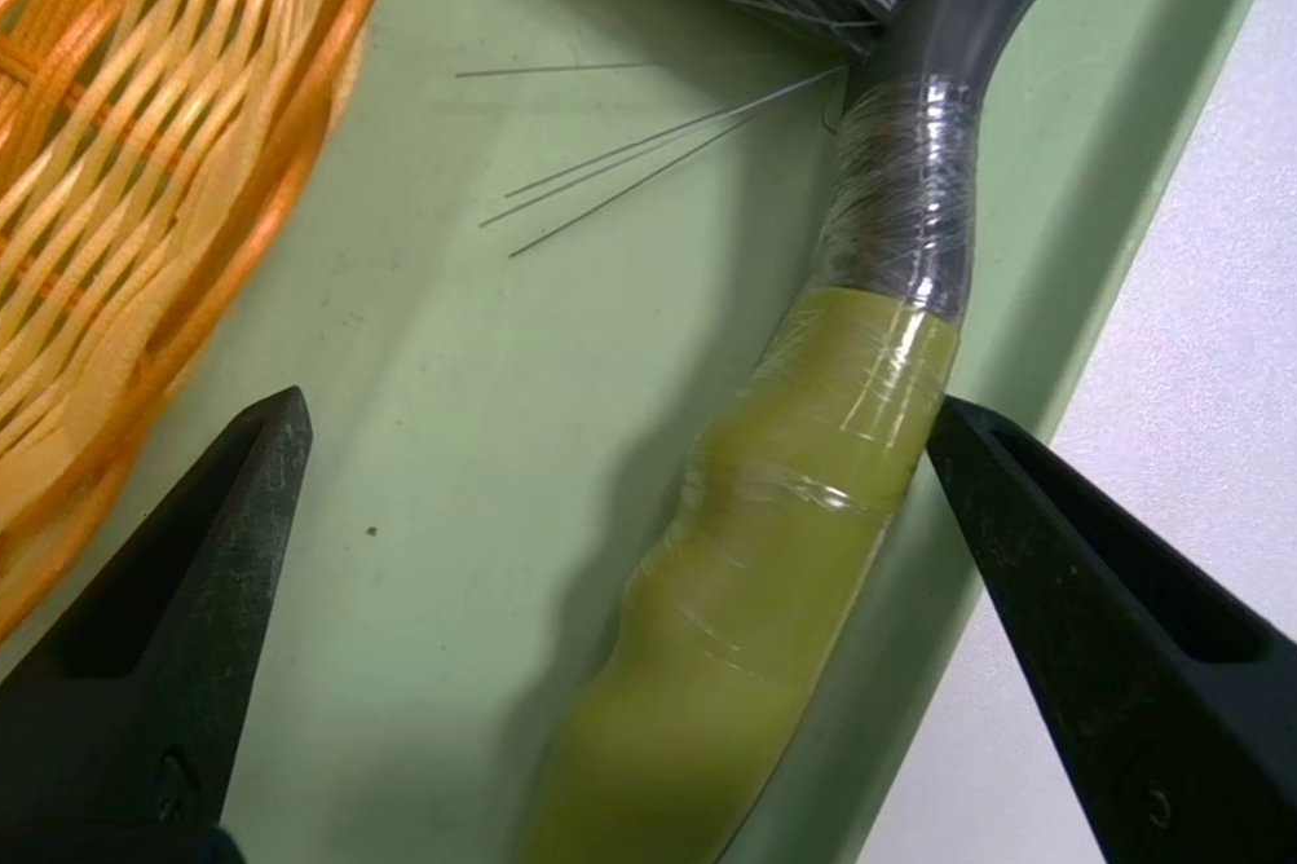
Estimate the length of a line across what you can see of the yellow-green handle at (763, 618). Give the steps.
Actual span: about 2.6 cm
Opposite edges: (643, 562), (829, 650)
Span in the image = sqrt((829 - 643)^2 + (650 - 562)^2) = 206 px
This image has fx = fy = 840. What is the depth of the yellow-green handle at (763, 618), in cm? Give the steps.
Distance = focal length * actual span / span in the image = 840 * 2.6 / 206 = 10.6 cm
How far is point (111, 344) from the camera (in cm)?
10.8
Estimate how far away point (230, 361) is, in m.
0.127
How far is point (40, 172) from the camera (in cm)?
10.9
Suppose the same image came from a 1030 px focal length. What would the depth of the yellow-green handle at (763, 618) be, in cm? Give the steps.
Distance = focal length * actual span / span in the image = 1030 * 2.6 / 206 = 13.0 cm
